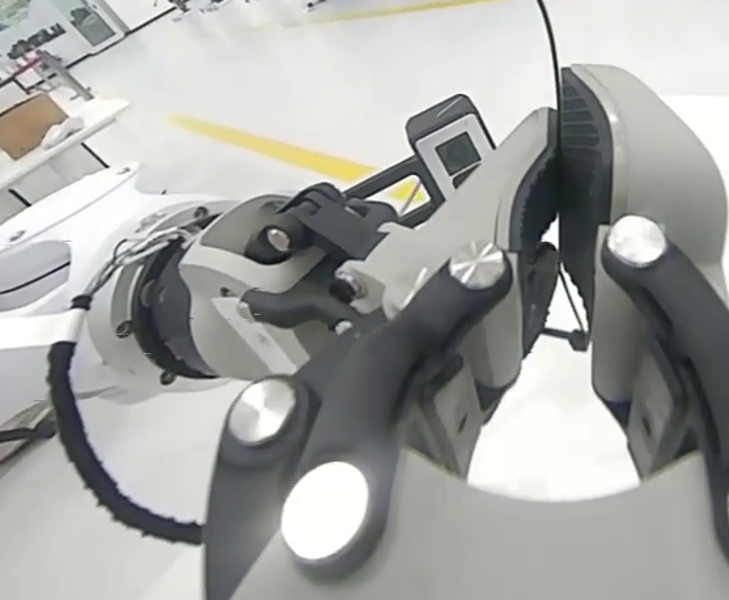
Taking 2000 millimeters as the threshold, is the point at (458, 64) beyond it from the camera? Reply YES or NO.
YES
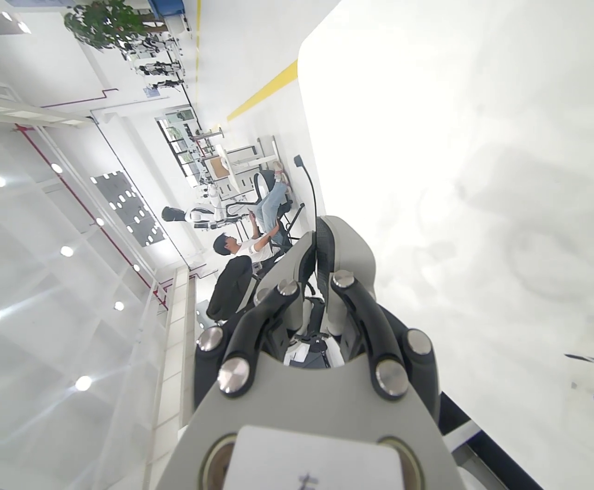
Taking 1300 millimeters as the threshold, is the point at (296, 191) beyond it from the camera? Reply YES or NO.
YES
